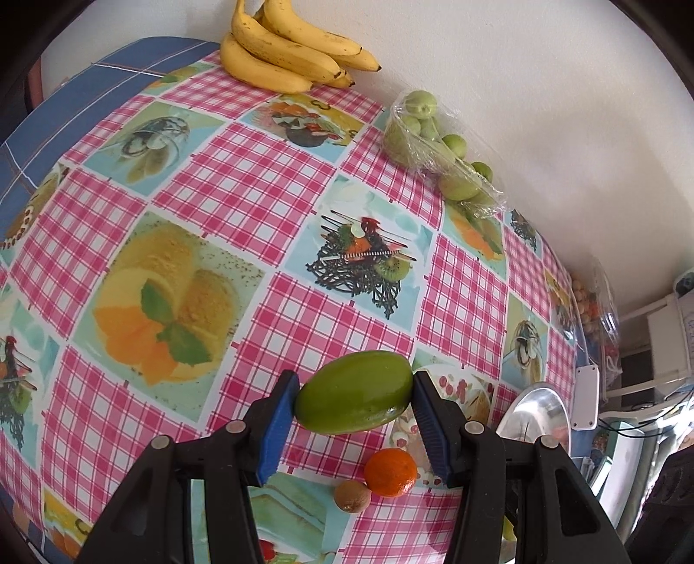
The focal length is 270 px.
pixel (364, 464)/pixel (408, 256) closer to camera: pixel (364, 464)
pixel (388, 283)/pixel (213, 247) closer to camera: pixel (213, 247)
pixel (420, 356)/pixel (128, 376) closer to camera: pixel (128, 376)
